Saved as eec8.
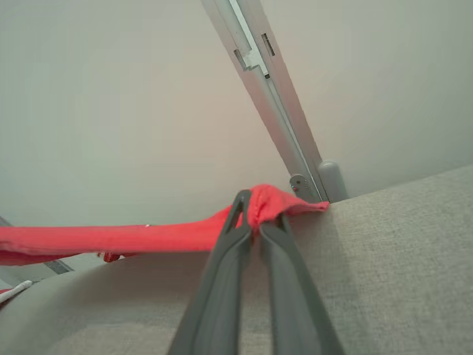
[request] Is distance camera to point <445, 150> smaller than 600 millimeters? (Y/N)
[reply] Y.
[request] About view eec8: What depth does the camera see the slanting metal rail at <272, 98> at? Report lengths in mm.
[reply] Roughly 425 millimeters from the viewpoint.
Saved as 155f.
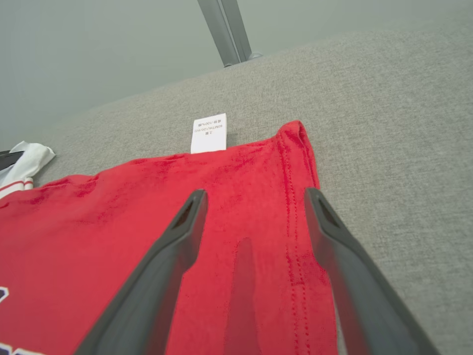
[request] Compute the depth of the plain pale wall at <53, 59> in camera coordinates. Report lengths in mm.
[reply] Somewhere near 594 millimeters.
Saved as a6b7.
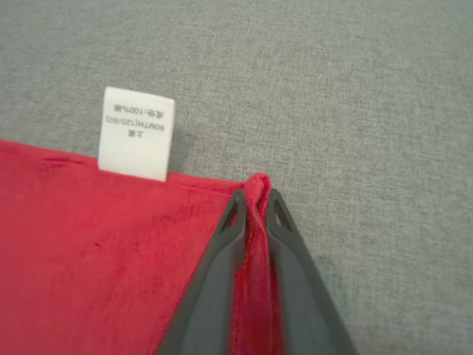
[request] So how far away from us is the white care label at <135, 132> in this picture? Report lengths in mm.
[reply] It's 95 millimeters away.
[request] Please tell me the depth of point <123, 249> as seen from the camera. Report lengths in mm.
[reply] It's about 92 millimeters away.
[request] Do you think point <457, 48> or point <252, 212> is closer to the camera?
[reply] Pretty sure it's point <252, 212>.
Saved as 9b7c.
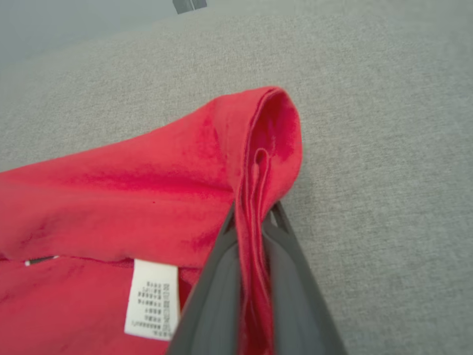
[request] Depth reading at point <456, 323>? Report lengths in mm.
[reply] It's 98 millimeters away.
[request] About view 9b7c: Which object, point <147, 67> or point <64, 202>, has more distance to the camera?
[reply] The more distant is point <147, 67>.
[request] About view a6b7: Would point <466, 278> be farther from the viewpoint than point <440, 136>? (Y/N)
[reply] N.
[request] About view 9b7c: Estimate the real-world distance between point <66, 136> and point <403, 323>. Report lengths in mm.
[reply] The distance is about 262 millimeters.
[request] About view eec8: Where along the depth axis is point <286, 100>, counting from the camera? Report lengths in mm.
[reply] Looks like 422 millimeters.
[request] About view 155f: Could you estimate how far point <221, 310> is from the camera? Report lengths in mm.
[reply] Depth: 120 millimeters.
